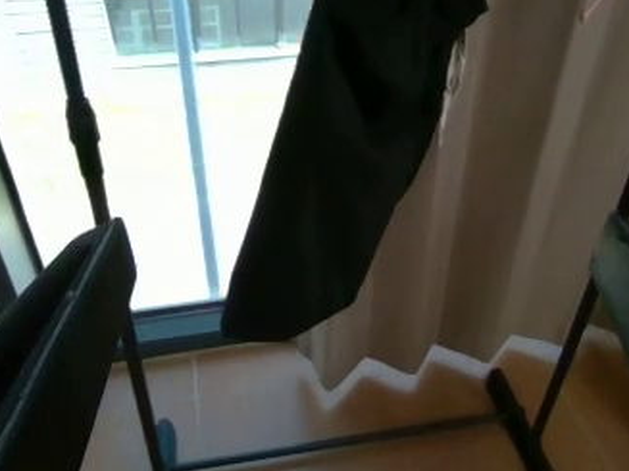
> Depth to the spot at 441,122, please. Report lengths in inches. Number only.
40.5
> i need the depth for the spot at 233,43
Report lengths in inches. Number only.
47.0
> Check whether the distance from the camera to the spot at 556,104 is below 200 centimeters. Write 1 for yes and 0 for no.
1
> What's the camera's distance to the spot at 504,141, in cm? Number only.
113.6
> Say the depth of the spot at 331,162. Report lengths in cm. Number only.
61.7
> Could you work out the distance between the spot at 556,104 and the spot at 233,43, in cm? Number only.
58.9
